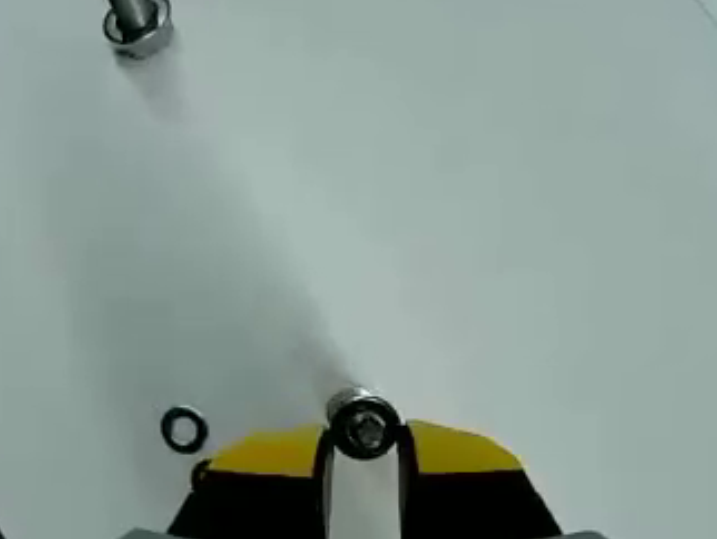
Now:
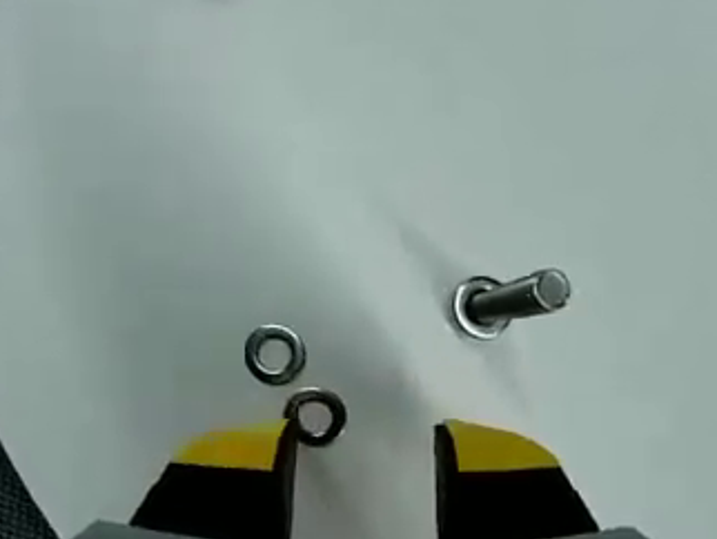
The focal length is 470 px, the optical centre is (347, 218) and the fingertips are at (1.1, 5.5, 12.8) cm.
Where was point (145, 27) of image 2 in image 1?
[95, 128]
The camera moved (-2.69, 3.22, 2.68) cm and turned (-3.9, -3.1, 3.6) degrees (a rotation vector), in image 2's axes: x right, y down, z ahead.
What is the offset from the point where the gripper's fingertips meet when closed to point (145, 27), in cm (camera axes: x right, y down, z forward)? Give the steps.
Same point in image 1: (95, 128)
Lens distortion: too large to triangulate
Depth ≈ 17.8 cm
Right of the camera ≈ -8.7 cm
Down from the camera ≈ -8.3 cm
Offset = (right, down, depth) - fingertips = (-8.7, -8.3, 17.8) - (1.1, 5.5, 12.8) = (-9.8, -13.8, 5.0) cm
If I closed now, would that point be between the fingertips? no
